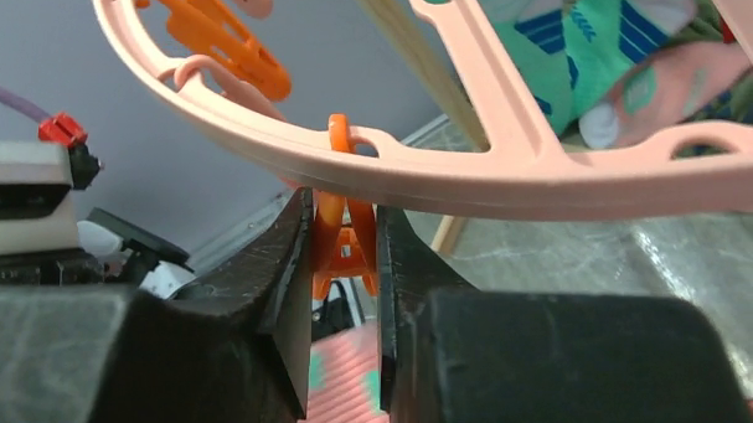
If you stood beside the camera facing the same way as the lens, which side is the pink sock located at (682, 77) on, left or right?
right
Looking from the camera, where would a wedge on the teal sock located at (633, 6) stop it from drifting sideways into the orange clip located at (200, 24), right or left?
left
If a plate must go to the left of both the orange clip located at (200, 24) and the pink sock located at (682, 77) in the image, which one must it go beside, the orange clip located at (200, 24) or the pink sock located at (682, 77)?
the orange clip
If the image were cropped to keep only x < width / 2, would the teal sock located at (633, 6) be cut out?
yes
Towing the pink sock located at (682, 77) and the orange clip located at (200, 24) away from the lens together, is the pink sock located at (682, 77) the trailing one?
no
